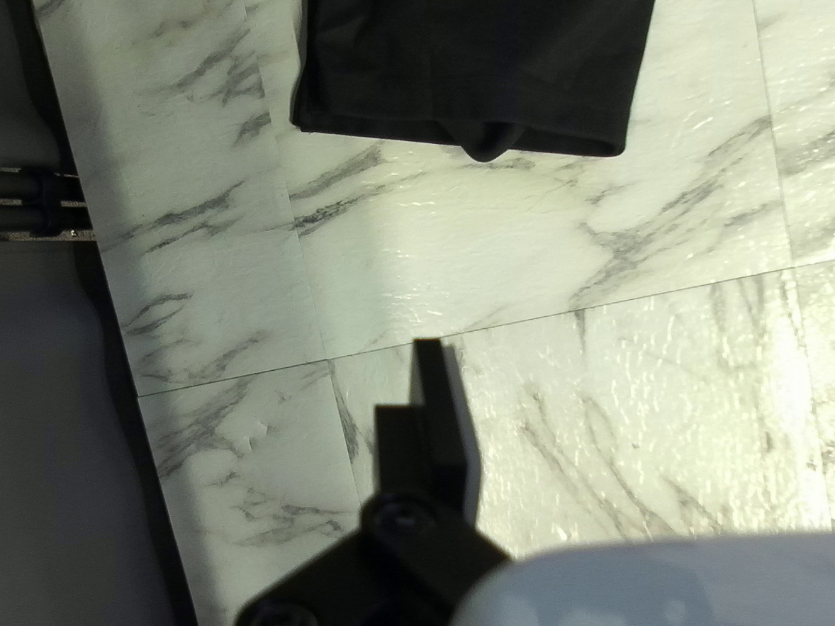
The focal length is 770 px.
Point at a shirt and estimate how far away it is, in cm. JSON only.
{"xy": [473, 59], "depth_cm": 47.1}
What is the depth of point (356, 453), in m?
0.56
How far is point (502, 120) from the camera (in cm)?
45.9
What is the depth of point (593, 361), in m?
0.51
